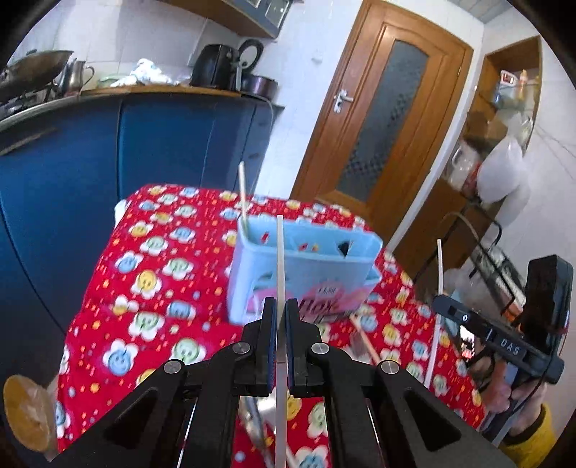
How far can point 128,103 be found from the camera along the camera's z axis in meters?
0.392

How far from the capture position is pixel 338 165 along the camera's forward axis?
1.464m

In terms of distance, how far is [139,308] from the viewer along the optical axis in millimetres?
218

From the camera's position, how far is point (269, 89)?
1.176 metres

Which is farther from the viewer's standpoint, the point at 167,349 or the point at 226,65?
the point at 226,65

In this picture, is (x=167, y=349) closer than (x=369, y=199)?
Yes

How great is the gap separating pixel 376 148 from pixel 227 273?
1.437 meters

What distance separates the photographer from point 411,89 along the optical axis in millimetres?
1017

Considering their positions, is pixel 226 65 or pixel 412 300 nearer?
pixel 412 300

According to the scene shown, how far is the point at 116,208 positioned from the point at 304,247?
16.83 inches

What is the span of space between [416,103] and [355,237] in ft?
4.753

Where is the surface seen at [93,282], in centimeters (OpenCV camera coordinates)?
(-25.0, 4.7, 21.0)

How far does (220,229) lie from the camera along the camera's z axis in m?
0.374

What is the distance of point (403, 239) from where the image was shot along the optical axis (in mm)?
1453

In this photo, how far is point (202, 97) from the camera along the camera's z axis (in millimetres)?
653

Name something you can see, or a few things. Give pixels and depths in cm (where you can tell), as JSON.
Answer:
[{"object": "red smiley tablecloth", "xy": [143, 288], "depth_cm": 23.7}, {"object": "white chopstick", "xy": [280, 259]}, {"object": "blue utensil box", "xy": [302, 273], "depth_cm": 21.7}]

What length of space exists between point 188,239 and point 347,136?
1382mm

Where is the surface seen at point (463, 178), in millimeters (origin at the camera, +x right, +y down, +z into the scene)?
(1012, -382, 901)
